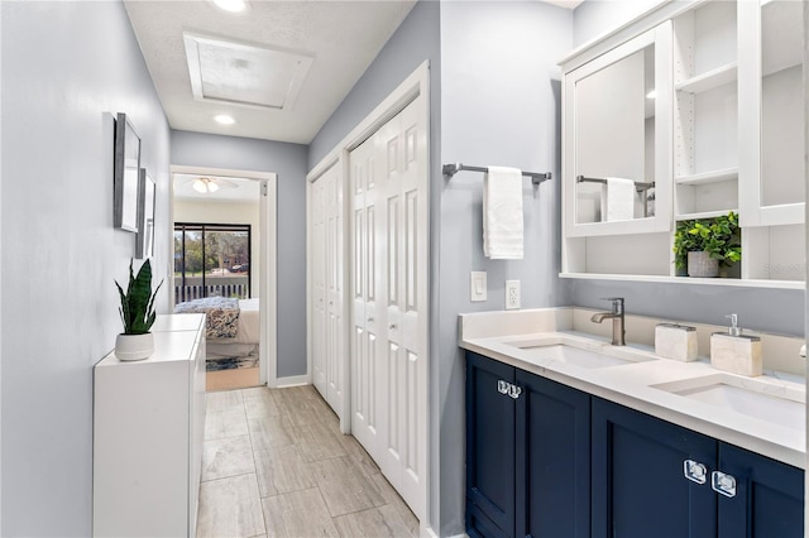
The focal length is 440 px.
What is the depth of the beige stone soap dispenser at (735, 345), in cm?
133.1
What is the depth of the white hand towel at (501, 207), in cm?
182.8
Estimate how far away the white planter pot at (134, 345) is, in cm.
160.5
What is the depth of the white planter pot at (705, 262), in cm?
145.8
